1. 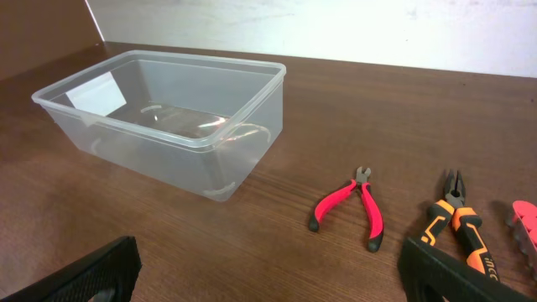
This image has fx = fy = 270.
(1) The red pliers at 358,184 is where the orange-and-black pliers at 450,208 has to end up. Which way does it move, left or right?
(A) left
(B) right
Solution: (A)
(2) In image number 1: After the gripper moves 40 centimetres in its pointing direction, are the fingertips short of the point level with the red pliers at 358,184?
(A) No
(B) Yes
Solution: (A)
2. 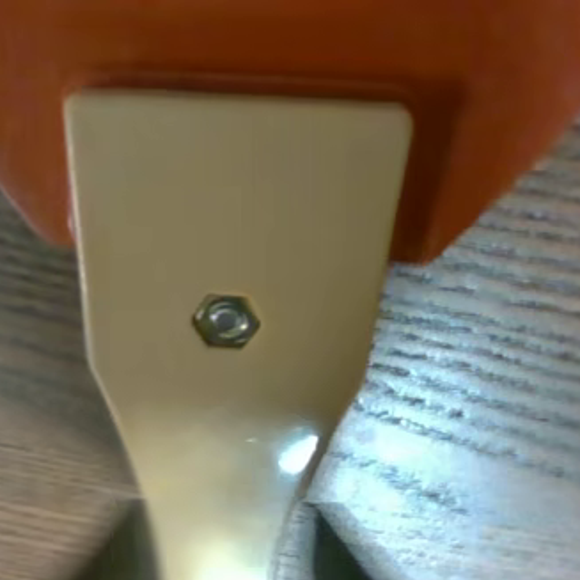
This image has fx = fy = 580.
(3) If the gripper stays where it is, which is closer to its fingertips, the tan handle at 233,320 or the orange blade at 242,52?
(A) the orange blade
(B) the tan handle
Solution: (B)
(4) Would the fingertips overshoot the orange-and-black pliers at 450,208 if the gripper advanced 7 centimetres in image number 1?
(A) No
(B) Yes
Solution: (A)
